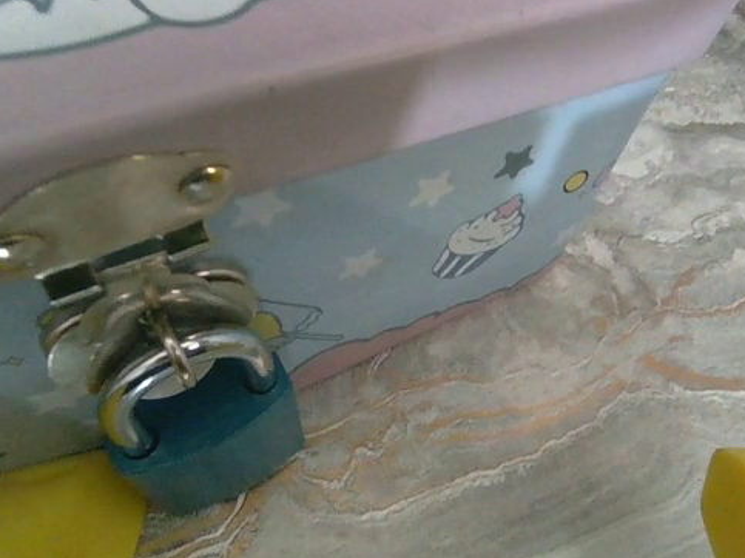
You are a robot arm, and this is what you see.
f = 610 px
Between the metal hasp at column 101, row 216 and the small teal padlock at column 209, row 432, the object the gripper's fingertips would have to travel a shorter distance to reach is the small teal padlock.
the pale blue tin at column 423, row 194 is the destination; in depth from the camera, the metal hasp at column 101, row 216 goes farther
Compared with the small teal padlock at column 209, row 432, the pale blue tin at column 423, row 194 sits to the right in the photo.
The vertical direction in the picture that takes the pale blue tin at column 423, row 194 to the small teal padlock at column 209, row 432 is down.
